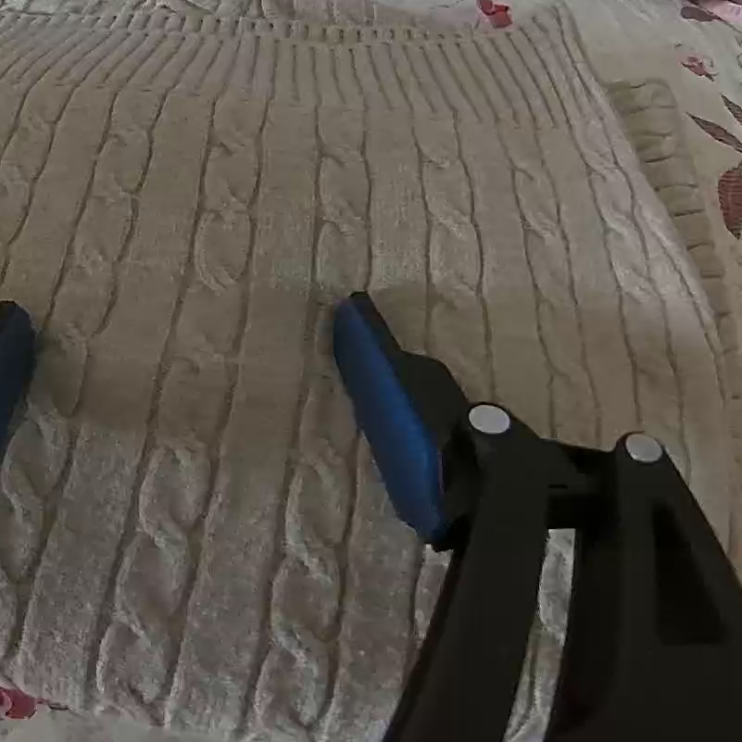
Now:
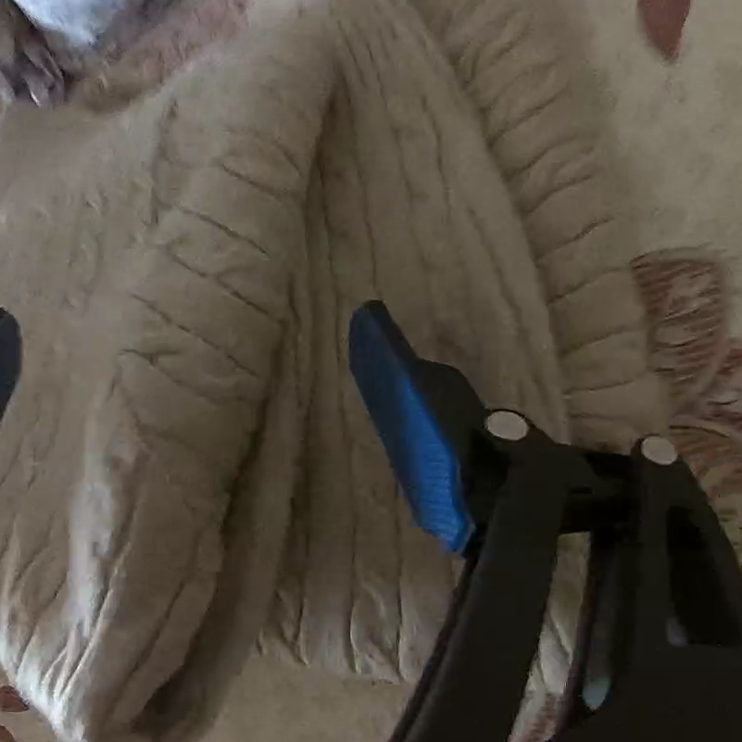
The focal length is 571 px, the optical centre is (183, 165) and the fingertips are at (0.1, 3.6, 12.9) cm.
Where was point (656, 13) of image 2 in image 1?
[728, 200]
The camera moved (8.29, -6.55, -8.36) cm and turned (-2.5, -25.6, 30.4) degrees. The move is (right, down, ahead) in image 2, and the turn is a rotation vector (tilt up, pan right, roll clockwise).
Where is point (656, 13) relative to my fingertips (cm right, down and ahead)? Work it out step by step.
Match in image 1: (728, 200)
Lens distortion: too large to triangulate
Depth by eye ~ 12.3 cm
Right of the camera ~ 14.2 cm
Down from the camera ~ -4.6 cm
From the fingertips = (right, down, depth) - fingertips = (14.2, -4.6, 12.3) - (0.1, 3.6, 12.9) = (14.1, -8.2, -0.6) cm
Between the fingers? no
